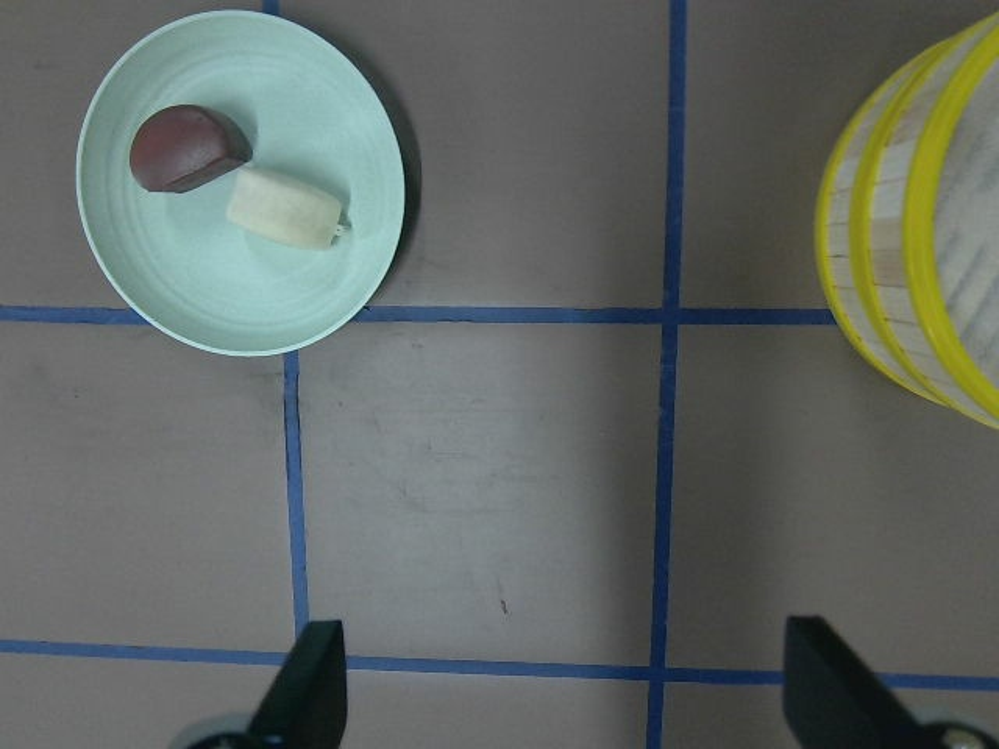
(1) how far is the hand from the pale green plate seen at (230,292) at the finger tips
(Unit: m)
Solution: The gap is 0.37 meters.
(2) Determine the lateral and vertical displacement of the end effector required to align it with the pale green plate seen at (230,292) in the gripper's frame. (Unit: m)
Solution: Go 0.19 meters to the left and 0.08 meters up.
